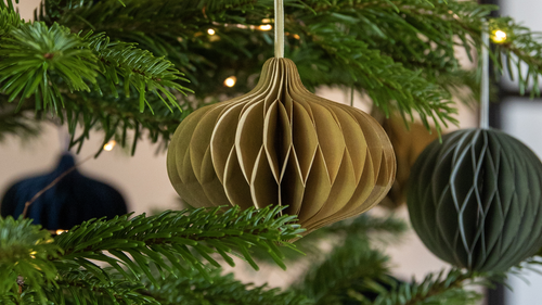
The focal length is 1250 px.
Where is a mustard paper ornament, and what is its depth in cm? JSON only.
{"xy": [282, 145], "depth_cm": 47.8}
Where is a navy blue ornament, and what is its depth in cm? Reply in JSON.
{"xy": [62, 198], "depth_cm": 66.0}
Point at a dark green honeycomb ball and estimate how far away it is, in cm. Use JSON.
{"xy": [480, 200], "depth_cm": 54.5}
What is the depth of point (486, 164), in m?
0.551
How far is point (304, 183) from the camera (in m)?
0.466
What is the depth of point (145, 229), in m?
0.463
